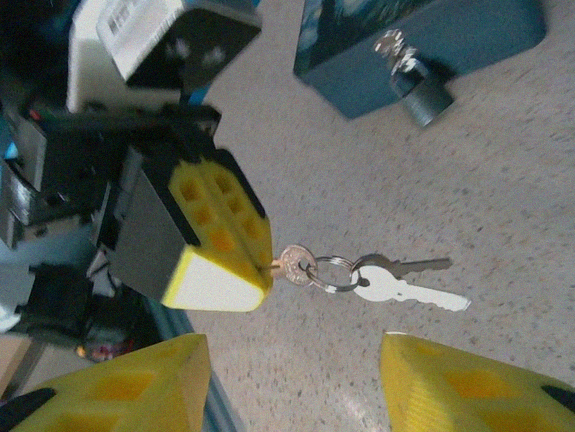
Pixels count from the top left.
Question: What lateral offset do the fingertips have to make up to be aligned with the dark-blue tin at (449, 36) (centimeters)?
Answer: right: 10.8

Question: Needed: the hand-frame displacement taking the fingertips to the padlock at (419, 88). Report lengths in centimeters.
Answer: right: 9.5, then up: 4.4, then forward: 20.9

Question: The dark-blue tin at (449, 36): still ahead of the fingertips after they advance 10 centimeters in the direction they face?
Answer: yes

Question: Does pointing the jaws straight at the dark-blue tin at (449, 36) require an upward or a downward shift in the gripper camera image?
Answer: up

